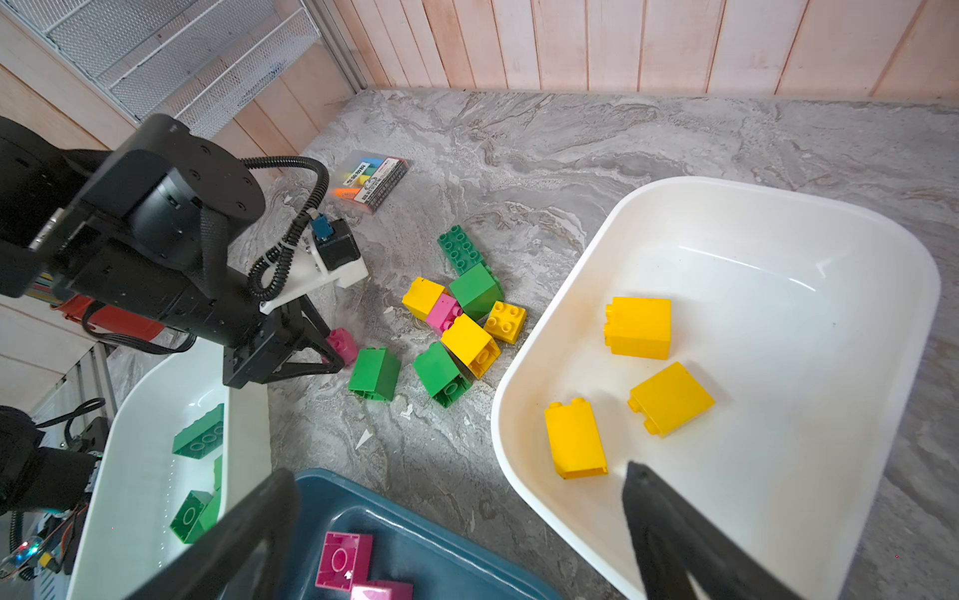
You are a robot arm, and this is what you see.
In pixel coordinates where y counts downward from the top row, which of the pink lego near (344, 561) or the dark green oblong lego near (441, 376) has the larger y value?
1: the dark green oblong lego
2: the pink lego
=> 2
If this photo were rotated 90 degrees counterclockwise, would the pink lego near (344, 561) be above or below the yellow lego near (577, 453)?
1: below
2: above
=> 1
